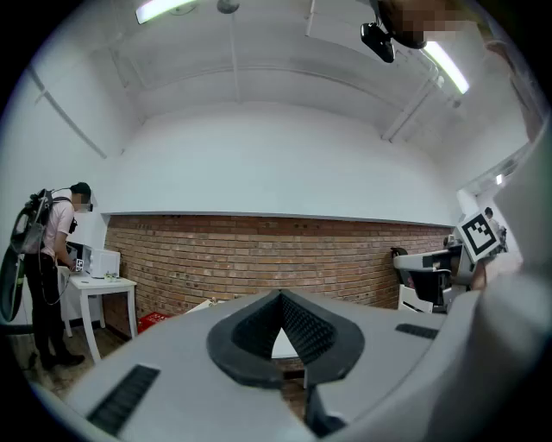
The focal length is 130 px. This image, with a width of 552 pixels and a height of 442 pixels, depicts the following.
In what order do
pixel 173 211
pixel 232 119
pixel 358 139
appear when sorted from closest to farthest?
pixel 173 211
pixel 232 119
pixel 358 139

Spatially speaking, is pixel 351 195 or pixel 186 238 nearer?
pixel 186 238

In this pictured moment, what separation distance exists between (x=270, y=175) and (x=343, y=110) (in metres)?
1.69

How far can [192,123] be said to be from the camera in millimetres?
1209

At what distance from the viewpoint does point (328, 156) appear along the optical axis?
1.19 meters

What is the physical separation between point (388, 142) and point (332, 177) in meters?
1.52

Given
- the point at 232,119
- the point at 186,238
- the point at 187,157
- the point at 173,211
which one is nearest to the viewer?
the point at 173,211

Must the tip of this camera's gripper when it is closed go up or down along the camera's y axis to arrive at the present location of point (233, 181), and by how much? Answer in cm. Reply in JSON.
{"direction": "up", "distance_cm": 38.8}

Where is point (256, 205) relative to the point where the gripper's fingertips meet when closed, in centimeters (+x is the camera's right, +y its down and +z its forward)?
(-16.7, -18.4, 86.1)

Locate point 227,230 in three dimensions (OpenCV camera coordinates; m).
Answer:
(-0.418, 0.065, 1.037)

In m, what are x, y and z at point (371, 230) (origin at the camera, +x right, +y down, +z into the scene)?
(0.951, 0.088, 1.154)

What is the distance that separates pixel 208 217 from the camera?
1052 millimetres

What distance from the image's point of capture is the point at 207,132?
3.841ft

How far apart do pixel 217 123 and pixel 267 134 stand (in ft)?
2.08

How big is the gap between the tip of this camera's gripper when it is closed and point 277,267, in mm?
925

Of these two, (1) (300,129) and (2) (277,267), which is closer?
(2) (277,267)

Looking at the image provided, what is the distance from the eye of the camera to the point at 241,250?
3.275 feet

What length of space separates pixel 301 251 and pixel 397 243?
1.15 m

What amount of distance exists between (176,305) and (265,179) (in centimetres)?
129.8

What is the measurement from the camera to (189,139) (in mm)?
1129

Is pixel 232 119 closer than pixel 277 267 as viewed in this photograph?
No

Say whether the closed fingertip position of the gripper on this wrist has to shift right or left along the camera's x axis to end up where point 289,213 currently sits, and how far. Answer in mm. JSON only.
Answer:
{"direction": "right", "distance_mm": 81}

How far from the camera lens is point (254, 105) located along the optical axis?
1.37 meters

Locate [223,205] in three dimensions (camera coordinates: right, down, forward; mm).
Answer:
(-411, -126, 948)

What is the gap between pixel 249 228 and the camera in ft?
3.47

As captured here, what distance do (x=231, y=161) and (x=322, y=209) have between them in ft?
2.92

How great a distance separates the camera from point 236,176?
3.379ft
